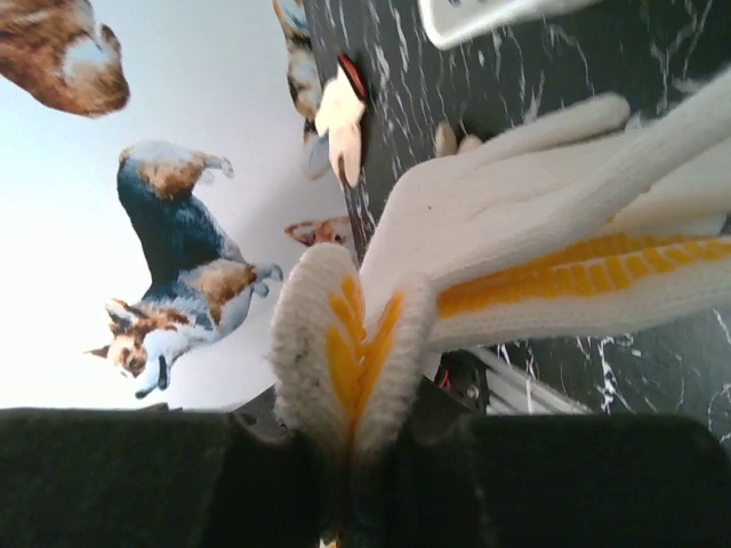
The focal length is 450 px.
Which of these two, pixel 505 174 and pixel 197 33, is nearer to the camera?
pixel 505 174

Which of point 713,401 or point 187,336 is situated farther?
point 187,336

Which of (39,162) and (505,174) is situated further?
(39,162)

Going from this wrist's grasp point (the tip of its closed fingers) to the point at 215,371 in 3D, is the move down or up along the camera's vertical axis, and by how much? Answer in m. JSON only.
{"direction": "down", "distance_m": 0.141}

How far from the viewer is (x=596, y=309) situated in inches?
4.20

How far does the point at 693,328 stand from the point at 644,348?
0.121ft

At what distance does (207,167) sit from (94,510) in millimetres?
742

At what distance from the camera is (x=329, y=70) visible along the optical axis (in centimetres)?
62.4

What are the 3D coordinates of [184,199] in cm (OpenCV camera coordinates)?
(-28.6, -12.6, 70.3)

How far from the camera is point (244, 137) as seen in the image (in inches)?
28.26

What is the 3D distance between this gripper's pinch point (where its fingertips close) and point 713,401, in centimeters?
20.8

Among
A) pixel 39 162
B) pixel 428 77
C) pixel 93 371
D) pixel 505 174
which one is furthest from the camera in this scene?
pixel 93 371

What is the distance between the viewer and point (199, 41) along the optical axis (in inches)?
26.29

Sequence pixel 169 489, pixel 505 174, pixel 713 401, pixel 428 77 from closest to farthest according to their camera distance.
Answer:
pixel 169 489 → pixel 505 174 → pixel 713 401 → pixel 428 77

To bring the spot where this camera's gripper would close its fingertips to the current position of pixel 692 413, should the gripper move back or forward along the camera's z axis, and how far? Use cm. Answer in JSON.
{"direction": "forward", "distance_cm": 9.7}

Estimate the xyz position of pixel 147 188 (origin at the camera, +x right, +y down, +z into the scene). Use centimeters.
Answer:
(-33.4, -13.8, 68.1)

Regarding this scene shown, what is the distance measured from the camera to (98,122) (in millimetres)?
641

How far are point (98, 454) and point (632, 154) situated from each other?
0.372ft

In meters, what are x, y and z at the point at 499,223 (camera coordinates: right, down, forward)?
(0.035, -0.015, 0.119)

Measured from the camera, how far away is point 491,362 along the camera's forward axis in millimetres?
441

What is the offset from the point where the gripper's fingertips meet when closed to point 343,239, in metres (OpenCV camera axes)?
(-0.039, -0.091, 0.663)

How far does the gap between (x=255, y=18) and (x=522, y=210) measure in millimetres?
724

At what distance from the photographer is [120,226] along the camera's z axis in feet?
2.223

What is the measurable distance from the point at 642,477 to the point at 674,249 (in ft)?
0.299

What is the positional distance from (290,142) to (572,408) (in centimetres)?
59.3

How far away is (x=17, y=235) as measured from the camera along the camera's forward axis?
63.3 cm

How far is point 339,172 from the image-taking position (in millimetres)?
651
